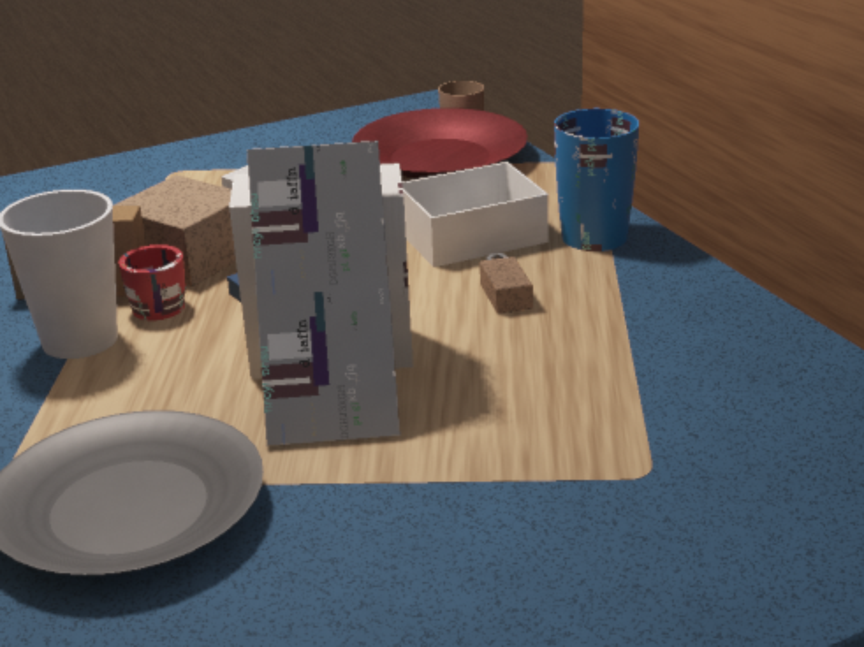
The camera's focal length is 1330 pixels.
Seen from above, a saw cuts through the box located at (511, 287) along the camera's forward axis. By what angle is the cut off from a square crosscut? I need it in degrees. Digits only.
77
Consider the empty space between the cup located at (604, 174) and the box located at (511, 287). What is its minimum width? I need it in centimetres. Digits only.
7.5
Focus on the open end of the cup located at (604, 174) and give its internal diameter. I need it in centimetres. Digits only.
6.7
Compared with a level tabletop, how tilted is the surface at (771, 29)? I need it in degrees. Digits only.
90
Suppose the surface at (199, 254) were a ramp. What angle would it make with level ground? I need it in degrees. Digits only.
90
